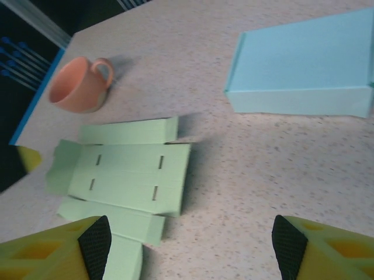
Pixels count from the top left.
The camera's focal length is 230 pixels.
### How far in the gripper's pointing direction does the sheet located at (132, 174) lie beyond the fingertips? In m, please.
0.237

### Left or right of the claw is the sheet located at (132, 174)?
left

